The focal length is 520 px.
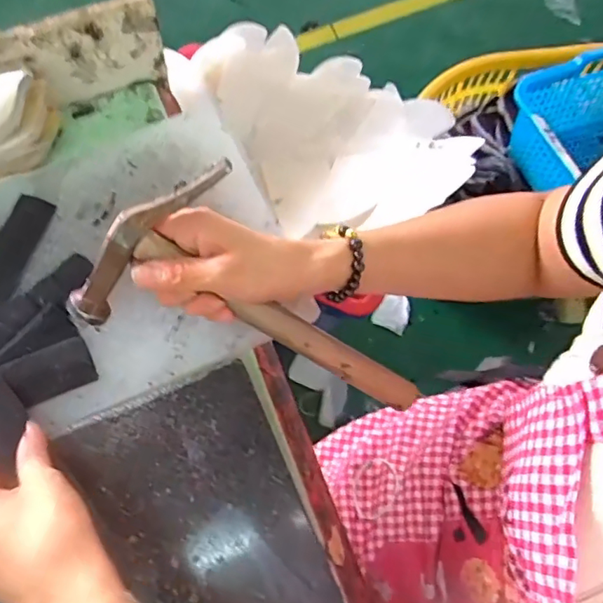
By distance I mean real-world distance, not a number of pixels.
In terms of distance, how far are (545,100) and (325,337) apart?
33.08 inches

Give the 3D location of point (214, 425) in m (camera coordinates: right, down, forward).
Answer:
(-0.062, 0.085, 0.354)

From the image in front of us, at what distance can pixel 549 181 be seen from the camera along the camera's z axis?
0.947 metres

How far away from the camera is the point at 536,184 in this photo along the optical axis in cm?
98.2

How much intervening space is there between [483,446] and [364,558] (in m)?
0.133

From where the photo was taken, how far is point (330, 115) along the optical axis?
2.412 feet

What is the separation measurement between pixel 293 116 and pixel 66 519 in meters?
0.629

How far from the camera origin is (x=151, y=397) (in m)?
0.352

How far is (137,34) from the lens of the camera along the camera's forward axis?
15.40 inches

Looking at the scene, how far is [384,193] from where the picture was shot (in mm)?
748

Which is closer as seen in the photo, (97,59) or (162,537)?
(162,537)

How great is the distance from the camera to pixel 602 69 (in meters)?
0.996

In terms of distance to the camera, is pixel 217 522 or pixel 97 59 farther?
pixel 97 59

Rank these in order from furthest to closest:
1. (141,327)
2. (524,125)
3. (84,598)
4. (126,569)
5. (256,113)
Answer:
1. (524,125)
2. (256,113)
3. (141,327)
4. (126,569)
5. (84,598)

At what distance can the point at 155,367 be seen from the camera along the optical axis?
1.183 feet

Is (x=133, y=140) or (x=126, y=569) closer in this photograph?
(x=126, y=569)

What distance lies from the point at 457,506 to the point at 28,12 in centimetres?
153.6

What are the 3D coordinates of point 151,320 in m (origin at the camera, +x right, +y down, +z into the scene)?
(-0.112, 0.014, 0.368)

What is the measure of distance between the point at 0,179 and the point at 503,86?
1.021 meters

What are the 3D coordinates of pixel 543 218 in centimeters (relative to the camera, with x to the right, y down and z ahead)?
(16.9, -6.1, 40.7)

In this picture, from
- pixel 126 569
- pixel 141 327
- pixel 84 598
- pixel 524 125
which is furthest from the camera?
pixel 524 125

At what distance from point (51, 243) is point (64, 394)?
11.6 cm

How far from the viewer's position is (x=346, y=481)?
484 mm
